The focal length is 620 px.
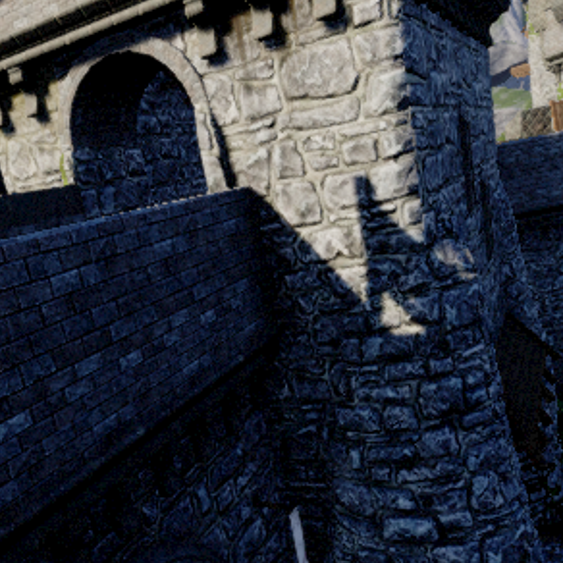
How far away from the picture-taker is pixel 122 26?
1068cm

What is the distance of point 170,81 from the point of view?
17.6m

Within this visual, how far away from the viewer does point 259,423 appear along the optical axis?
11098 millimetres

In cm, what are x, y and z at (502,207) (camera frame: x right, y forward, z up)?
(590, 1769, 185)

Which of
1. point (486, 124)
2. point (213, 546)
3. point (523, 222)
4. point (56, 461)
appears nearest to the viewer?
point (56, 461)

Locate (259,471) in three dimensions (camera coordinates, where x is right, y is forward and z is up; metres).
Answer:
(-0.43, 10.92, -3.52)

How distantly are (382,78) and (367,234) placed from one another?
7.41 ft

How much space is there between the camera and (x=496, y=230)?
1710 centimetres

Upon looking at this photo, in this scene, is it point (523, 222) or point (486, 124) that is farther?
point (523, 222)

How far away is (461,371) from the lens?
10.1m

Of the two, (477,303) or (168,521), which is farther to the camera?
(477,303)

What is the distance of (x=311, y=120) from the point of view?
10062mm

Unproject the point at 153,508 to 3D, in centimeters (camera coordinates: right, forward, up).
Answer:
(-179, 809, -316)

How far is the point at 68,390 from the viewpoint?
6.32 m

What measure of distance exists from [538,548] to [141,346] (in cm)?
797

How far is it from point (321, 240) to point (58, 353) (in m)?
5.29

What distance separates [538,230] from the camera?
2499cm

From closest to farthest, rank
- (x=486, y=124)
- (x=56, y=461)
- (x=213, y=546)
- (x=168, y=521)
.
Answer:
(x=56, y=461)
(x=168, y=521)
(x=213, y=546)
(x=486, y=124)

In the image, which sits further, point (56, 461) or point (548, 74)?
point (548, 74)

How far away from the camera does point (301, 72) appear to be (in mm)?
9964

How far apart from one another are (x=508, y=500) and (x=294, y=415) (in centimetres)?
389

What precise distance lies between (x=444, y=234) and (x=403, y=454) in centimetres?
362

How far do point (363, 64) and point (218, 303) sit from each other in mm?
4065
